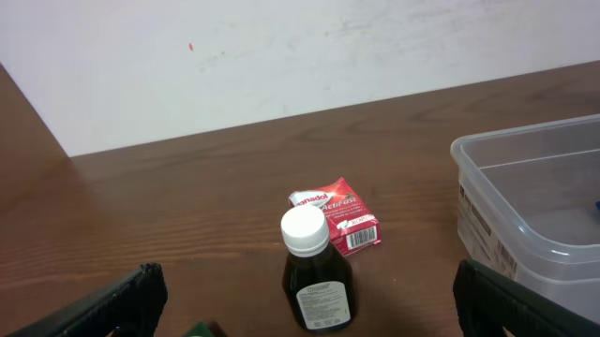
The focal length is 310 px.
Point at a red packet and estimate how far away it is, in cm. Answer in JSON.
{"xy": [337, 213], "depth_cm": 30.5}
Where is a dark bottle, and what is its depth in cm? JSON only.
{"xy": [317, 271], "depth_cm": 20.5}
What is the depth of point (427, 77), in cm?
57.0
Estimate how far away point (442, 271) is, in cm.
26.9
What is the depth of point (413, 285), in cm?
26.3
